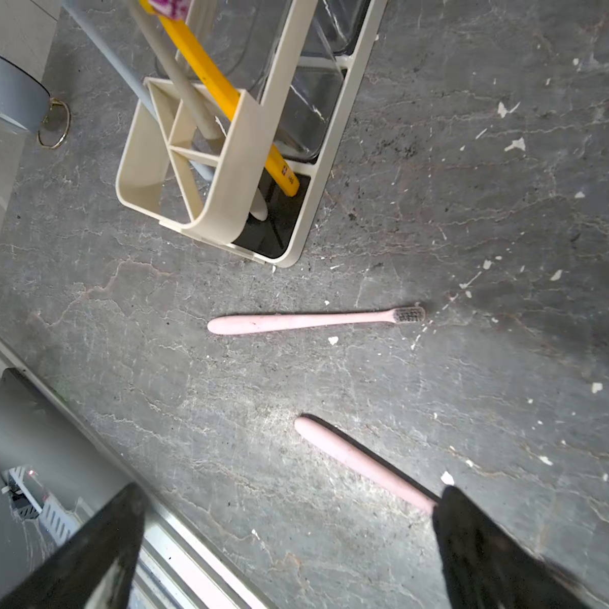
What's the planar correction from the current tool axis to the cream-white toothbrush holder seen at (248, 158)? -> left: 2.7 cm and up: 7.1 cm
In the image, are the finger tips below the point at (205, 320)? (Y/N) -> Y
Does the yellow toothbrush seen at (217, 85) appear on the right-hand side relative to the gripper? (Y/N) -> N
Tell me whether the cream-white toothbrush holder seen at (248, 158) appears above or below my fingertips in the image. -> above
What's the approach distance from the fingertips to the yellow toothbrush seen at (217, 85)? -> 12.9 cm
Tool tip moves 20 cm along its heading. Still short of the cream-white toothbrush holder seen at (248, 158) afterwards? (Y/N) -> N
